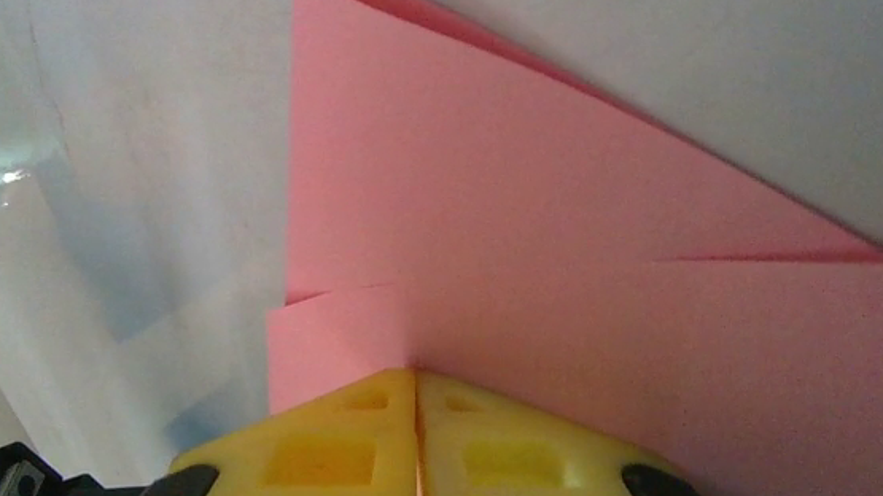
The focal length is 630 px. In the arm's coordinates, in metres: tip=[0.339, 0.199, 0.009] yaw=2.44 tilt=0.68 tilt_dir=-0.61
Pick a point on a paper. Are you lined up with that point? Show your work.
Paper: pixel (777, 379)
Going straight down, the gripper lands at: (428, 396)
Gap right in the picture ≈ 0.040 m
Gap up in the picture ≈ 0.033 m
Picture right, in the arm's axes = (cos(yaw), sin(yaw)) = (cos(2.44), sin(2.44)) = (-0.764, 0.645)
Picture up, in the arm's axes = (-sin(yaw), cos(yaw)) = (-0.645, -0.764)
Move = gap right × picture right + gap up × picture up = 0.040 × (-0.764, 0.645) + 0.033 × (-0.645, -0.764) = (-0.052, 0.001) m
New position = tip + move = (0.339, 0.199) + (-0.052, 0.001) = (0.287, 0.200) m
Distance to move = √((-0.052)² + 0.001²) = 0.052 m
Lined up (within 0.02 m)? 0.052 ≥ 0.02, so no
